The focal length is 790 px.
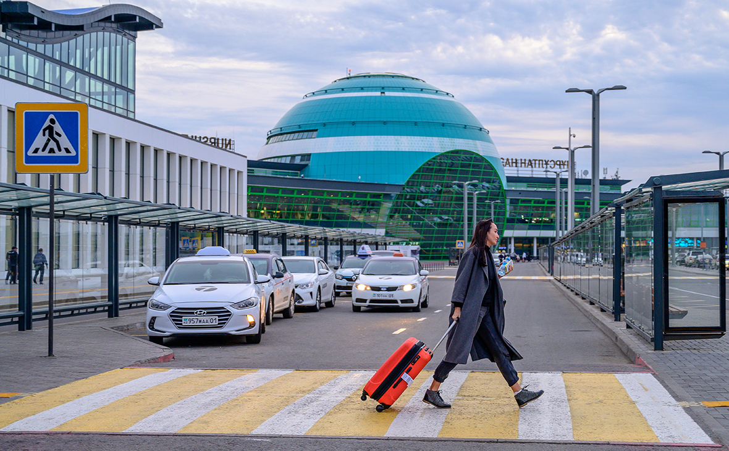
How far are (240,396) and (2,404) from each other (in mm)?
2243

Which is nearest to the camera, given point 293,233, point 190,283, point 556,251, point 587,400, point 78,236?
point 587,400

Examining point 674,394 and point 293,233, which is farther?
point 293,233

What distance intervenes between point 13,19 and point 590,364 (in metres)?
39.6

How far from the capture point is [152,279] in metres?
14.0

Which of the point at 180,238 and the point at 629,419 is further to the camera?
the point at 180,238

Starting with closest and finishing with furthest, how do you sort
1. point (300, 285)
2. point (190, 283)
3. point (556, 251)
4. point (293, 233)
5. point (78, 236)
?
point (190, 283), point (78, 236), point (300, 285), point (293, 233), point (556, 251)

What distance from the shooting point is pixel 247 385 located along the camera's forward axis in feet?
28.6

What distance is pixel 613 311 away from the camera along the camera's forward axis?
52.5 ft

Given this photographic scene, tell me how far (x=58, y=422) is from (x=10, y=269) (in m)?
8.20

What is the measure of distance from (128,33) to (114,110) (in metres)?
5.54

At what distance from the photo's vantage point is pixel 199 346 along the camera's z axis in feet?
42.7

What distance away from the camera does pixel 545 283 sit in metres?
41.8

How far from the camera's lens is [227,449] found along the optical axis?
5.88 meters

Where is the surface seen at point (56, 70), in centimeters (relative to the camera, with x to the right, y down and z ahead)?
(-1702, -855, 4384)

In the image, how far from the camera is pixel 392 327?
1627 centimetres

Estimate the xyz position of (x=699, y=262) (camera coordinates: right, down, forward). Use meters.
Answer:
(4.75, 0.53, 11.27)

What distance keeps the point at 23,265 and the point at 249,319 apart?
4404 millimetres

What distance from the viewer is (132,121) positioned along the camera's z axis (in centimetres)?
4069

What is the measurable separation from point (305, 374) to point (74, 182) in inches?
1151

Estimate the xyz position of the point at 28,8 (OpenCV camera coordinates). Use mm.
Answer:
(-17383, -11210, 41062)

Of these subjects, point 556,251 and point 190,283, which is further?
point 556,251

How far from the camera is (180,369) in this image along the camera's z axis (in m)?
10.1
